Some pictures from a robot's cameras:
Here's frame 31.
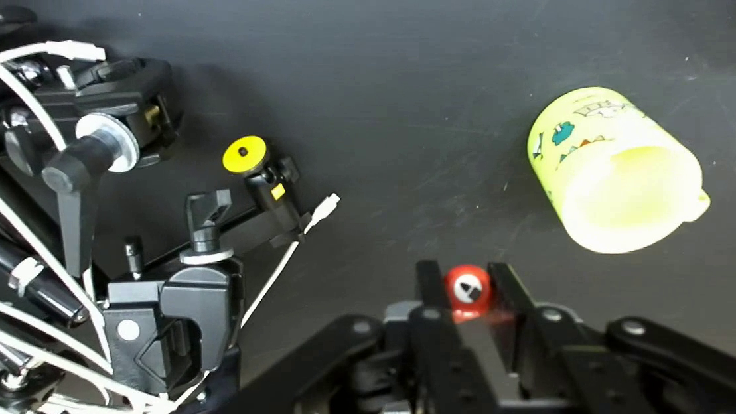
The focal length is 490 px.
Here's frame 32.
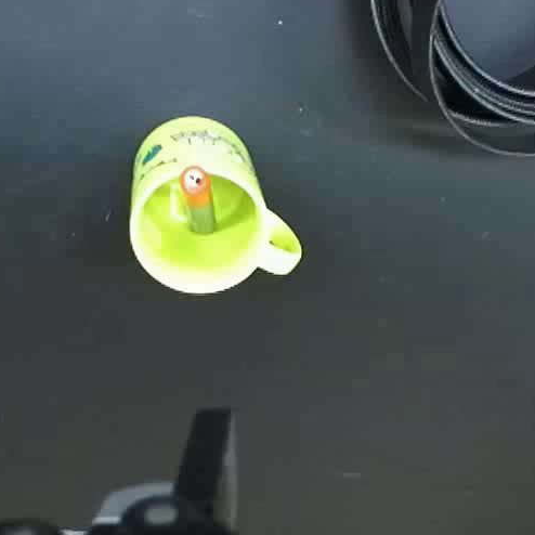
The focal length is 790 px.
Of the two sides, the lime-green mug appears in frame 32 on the left.
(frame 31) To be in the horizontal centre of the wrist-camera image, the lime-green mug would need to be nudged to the left.
